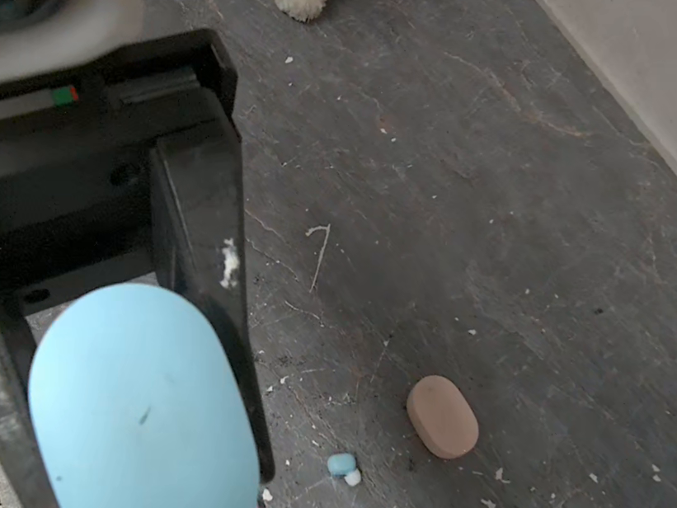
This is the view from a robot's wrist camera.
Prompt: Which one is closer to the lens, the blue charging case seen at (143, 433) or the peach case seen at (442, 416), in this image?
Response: The blue charging case.

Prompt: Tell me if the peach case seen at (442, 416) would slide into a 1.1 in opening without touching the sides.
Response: No.

